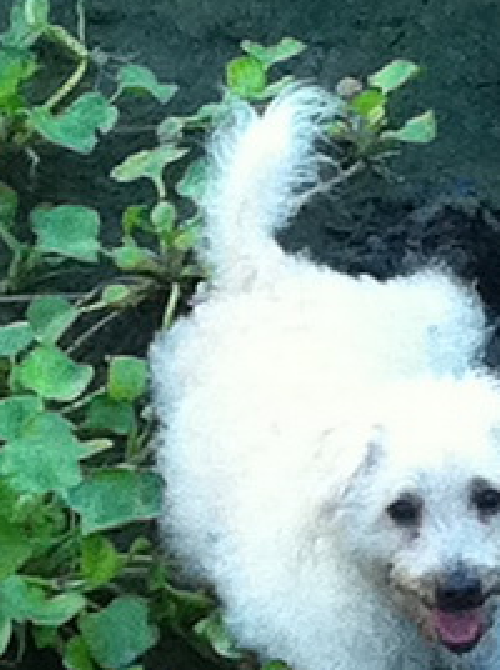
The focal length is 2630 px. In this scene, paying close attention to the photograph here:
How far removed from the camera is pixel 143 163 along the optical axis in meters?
4.95

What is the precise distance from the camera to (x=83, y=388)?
4.47 m

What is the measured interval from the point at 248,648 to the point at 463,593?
0.41 meters

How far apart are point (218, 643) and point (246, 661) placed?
0.08 m

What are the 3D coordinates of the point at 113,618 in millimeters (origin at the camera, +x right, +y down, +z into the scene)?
(-210, 437, 4045)

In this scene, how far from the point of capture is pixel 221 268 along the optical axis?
476 centimetres

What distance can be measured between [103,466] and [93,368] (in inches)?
10.9

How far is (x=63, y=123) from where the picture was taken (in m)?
4.97

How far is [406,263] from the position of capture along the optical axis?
499cm

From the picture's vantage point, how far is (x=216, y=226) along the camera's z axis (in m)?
4.78

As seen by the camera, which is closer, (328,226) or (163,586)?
(163,586)

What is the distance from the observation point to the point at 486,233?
503 cm

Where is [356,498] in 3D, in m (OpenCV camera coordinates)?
(0.16, 0.25, 3.98)

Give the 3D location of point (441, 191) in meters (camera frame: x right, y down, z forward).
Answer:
(0.37, -0.28, 5.14)

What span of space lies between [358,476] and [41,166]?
1.44 m

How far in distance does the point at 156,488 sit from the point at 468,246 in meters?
1.03

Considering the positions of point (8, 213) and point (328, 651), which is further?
point (8, 213)

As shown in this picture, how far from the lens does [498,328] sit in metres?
4.97

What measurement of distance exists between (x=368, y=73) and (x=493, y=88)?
10.1 inches

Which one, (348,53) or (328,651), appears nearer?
(328,651)

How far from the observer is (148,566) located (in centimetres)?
422
